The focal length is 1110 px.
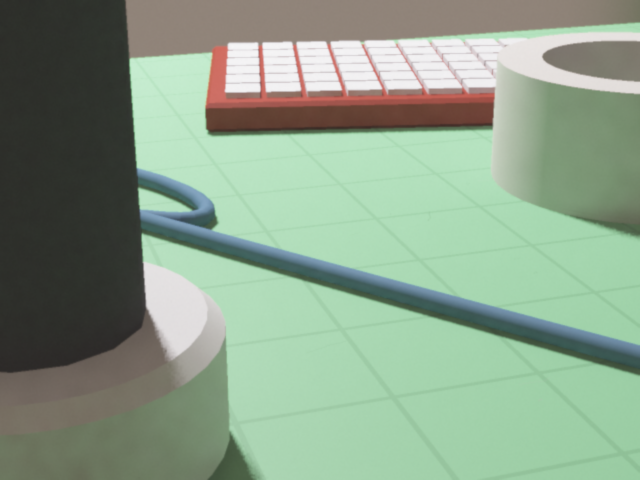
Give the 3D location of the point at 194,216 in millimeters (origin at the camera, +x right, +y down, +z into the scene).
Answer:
(-45, -8, 397)

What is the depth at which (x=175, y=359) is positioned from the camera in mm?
232

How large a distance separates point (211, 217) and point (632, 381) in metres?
0.169

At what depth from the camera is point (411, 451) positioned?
0.263 m

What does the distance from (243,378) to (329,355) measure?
26 mm

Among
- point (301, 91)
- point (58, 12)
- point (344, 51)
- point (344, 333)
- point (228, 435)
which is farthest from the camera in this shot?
point (344, 51)

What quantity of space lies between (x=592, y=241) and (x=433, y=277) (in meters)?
0.066

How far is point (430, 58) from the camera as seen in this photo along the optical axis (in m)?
0.583

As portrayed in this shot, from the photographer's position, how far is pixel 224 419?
253mm

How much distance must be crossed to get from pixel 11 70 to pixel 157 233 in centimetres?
19.2

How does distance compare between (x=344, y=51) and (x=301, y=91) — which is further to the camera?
(x=344, y=51)

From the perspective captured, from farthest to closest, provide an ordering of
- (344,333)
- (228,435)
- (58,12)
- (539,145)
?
(539,145), (344,333), (228,435), (58,12)

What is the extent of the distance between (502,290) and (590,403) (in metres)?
0.071

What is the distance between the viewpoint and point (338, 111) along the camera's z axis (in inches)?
20.27

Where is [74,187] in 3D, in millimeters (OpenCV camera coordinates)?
(-48, -10, 219)

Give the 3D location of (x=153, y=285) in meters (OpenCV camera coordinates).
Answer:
(-0.040, 0.011, 0.267)

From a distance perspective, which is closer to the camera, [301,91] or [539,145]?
[539,145]

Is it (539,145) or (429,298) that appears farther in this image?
(539,145)

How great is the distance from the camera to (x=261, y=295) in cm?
34.6

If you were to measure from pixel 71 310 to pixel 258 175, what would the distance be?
23.5 centimetres

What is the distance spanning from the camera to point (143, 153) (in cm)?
48.6

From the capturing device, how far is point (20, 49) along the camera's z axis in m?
0.205

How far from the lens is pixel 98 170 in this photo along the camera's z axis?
0.222 meters
